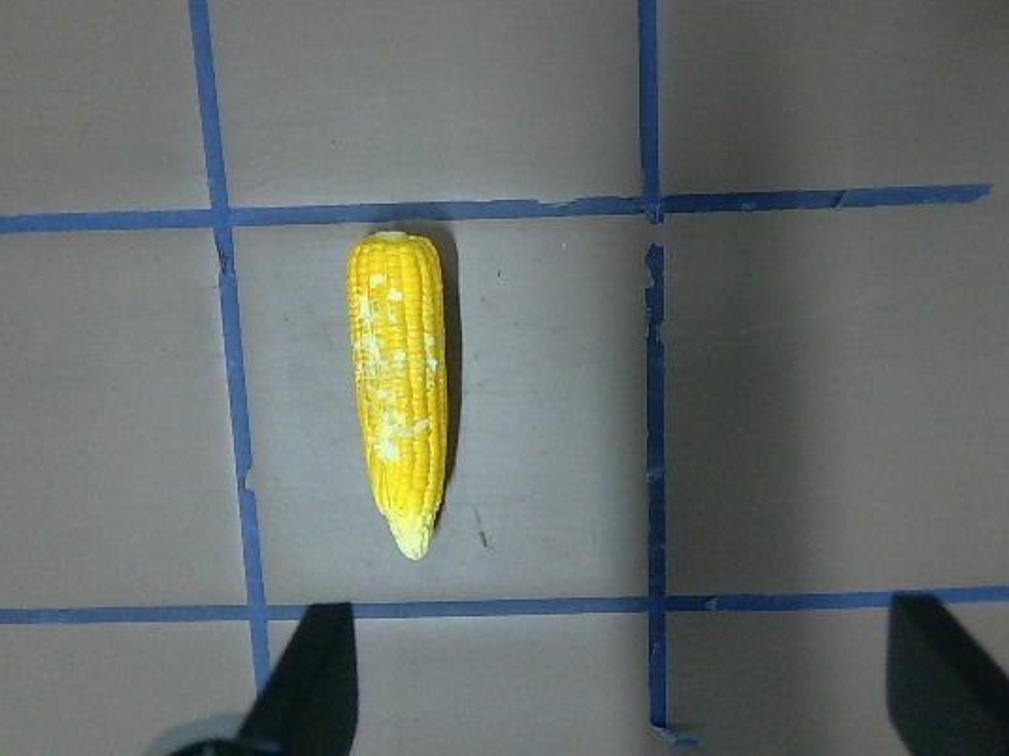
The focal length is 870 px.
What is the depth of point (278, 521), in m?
0.51
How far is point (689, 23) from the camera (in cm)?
45.8
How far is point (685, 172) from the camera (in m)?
0.47
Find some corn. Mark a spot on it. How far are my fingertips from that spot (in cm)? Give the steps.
Where the fingertips would meet: pixel (614, 620), depth ≈ 16.0 cm
Corn: pixel (396, 304), depth ≈ 43.7 cm
Ahead = object depth - fingertip depth = 43.7 - 16.0 = 27.7 cm
Right of the fingertips ≈ -8.7 cm
Down from the fingertips ≈ -5.9 cm
Total distance = √(ahead² + right² + down²) = √(27.7² + (-8.7)² + (-5.9)²) = 29.6 cm
